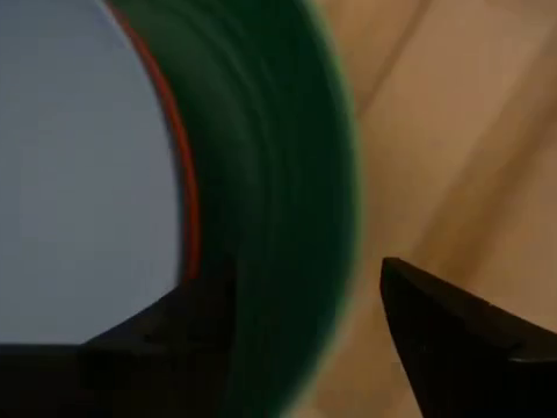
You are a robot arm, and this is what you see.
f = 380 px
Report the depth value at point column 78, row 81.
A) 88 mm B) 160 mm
B
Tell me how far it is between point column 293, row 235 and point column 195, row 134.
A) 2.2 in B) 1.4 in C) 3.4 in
A
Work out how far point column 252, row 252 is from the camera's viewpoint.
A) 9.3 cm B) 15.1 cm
B
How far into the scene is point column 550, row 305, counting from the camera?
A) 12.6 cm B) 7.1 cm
A
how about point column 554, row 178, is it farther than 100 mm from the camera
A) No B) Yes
B
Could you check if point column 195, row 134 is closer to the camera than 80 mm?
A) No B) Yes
A
